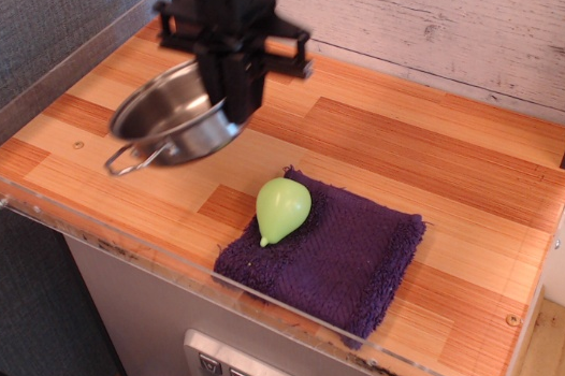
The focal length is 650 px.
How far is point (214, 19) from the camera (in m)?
0.37
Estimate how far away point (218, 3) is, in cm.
35.9
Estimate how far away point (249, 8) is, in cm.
36.8
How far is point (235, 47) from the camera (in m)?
0.39
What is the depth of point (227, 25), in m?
0.36
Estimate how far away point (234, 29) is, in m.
0.36
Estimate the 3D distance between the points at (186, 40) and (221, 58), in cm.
2.5
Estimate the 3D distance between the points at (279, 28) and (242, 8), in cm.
2.3
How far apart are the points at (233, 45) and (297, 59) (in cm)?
4.4
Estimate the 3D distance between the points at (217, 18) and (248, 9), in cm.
1.8
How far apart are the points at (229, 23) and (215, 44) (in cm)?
2.9
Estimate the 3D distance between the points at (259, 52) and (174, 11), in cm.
5.6
